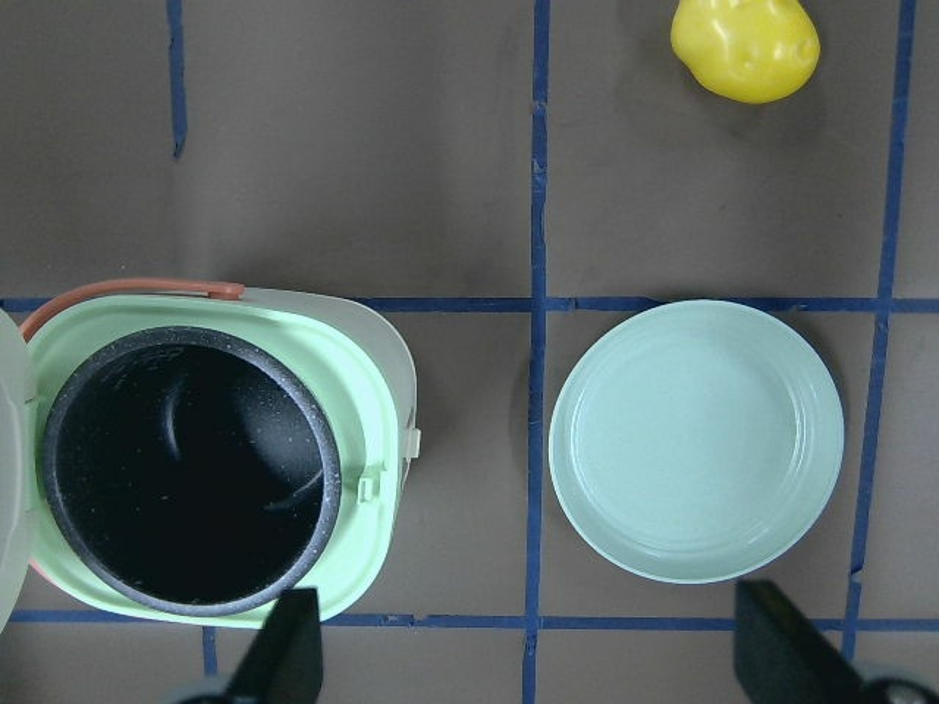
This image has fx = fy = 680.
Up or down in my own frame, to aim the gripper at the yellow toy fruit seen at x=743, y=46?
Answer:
In gripper coordinates, the vertical direction toward the yellow toy fruit seen at x=743, y=46 is up.
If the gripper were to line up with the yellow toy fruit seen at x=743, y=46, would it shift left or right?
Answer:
Horizontally, the yellow toy fruit seen at x=743, y=46 is offset from the gripper to the right.
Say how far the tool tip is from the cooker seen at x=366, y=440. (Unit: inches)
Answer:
Measured at the fingertips, my distance to the cooker seen at x=366, y=440 is 6.5 inches.
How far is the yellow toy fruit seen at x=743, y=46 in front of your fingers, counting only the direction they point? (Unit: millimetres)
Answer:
Along where the gripper points, the separation between its tips and the yellow toy fruit seen at x=743, y=46 is 273 millimetres.
